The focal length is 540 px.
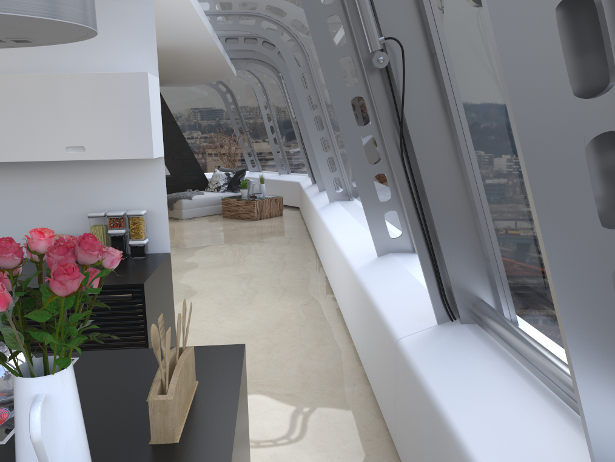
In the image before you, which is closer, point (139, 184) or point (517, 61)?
point (517, 61)

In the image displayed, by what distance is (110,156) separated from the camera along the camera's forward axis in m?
3.29

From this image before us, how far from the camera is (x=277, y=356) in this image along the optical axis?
4.06 meters

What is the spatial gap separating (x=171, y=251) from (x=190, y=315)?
6.47m

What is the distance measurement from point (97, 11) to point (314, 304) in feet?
10.4

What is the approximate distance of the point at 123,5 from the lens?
3.47 m

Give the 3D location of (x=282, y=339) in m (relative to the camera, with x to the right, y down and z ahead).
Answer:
(-0.21, 0.89, 4.41)

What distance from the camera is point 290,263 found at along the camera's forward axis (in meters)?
7.07

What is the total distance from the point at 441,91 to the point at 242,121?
39.8ft

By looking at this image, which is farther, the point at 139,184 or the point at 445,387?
the point at 139,184

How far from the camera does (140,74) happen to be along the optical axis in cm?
322

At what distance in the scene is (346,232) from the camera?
537 cm

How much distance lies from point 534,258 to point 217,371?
48.9 inches

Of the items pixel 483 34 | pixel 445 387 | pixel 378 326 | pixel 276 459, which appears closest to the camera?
pixel 483 34

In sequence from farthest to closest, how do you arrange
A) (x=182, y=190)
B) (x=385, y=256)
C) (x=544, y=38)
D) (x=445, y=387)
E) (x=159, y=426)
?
1. (x=182, y=190)
2. (x=385, y=256)
3. (x=445, y=387)
4. (x=159, y=426)
5. (x=544, y=38)

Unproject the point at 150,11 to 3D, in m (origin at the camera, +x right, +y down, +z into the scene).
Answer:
(-1.02, -1.42, 3.48)

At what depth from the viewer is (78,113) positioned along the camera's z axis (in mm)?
3235

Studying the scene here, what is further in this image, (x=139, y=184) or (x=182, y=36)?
(x=182, y=36)

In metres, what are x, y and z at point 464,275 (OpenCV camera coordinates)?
(0.74, 0.21, 2.53)

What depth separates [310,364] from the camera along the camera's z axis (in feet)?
12.8

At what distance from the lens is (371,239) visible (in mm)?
4767

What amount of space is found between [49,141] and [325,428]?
2.36 m

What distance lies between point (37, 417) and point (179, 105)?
1330 centimetres
